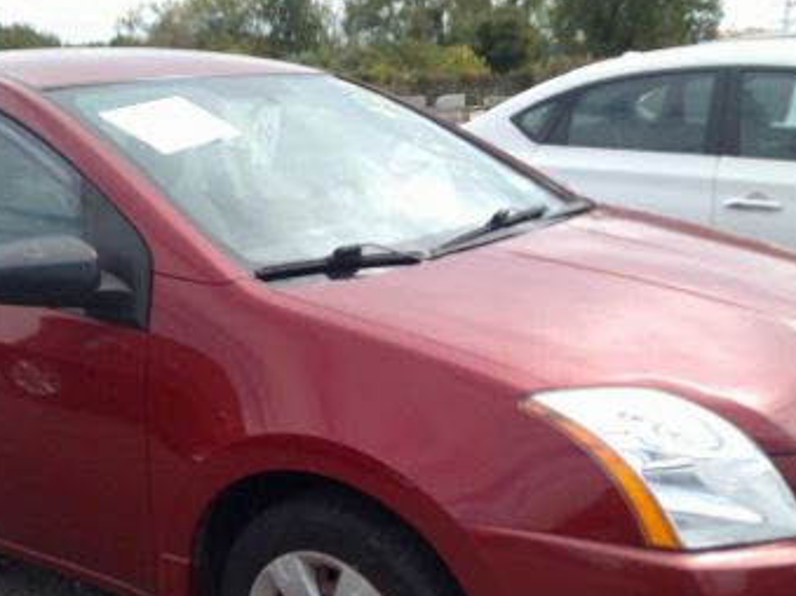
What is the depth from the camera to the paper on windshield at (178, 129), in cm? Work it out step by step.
Edges: (99, 112), (240, 134)
Physical size parallel to the image plane ≈ 37.3 cm
Size in pixels = √((240 − 99)² + (134 − 112)²) = 143 px
Focal length ≈ 1180 px
Distance = focal length × physical size / size in pixels = 1180 × 37.3 / 143 = 307.8 cm
